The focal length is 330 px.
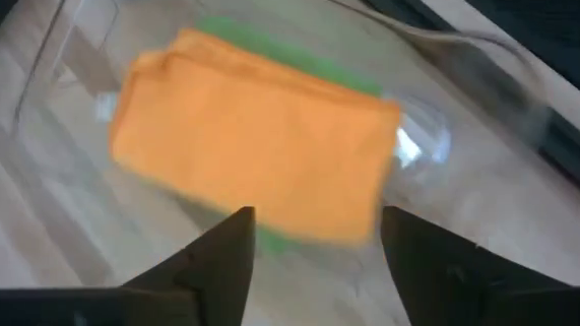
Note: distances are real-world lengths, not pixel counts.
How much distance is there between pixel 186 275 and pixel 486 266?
5.9 centimetres

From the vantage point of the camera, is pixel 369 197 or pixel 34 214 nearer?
pixel 369 197

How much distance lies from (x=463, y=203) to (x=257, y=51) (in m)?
0.197

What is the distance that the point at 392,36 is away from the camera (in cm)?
24.6

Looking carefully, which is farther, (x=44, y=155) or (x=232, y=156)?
(x=44, y=155)

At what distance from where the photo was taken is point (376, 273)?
0.243 meters

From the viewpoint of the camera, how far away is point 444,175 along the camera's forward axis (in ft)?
0.763

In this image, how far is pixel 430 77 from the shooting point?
23.7 centimetres

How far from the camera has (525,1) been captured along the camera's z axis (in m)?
0.221

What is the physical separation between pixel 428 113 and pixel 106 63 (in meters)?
0.301

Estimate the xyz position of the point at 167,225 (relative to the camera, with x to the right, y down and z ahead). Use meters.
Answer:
(-0.111, 0.057, 0.293)

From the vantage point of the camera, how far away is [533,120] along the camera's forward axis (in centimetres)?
21.1

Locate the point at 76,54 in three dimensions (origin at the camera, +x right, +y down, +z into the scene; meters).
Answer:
(-0.220, -0.112, 0.331)

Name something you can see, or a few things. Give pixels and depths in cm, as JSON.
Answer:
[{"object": "green towel", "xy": [296, 54], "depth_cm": 26.5}]

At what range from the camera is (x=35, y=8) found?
34.9 centimetres

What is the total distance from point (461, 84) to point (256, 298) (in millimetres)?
225

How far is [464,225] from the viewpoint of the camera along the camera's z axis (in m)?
0.228
